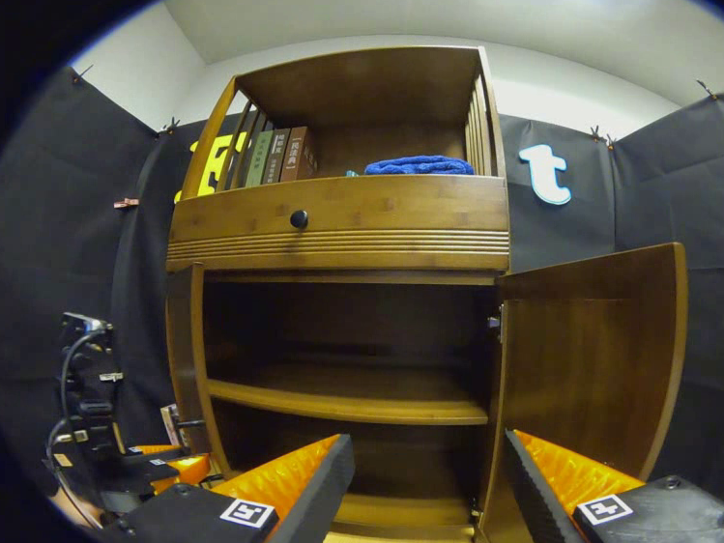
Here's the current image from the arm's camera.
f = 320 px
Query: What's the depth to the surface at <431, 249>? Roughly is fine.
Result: 40 centimetres
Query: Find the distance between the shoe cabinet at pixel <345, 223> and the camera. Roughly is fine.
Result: 42 centimetres
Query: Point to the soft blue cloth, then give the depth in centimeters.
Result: <419, 165>, 51 centimetres
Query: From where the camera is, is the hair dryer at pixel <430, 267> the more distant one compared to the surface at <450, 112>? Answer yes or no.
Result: hair dryer not visible
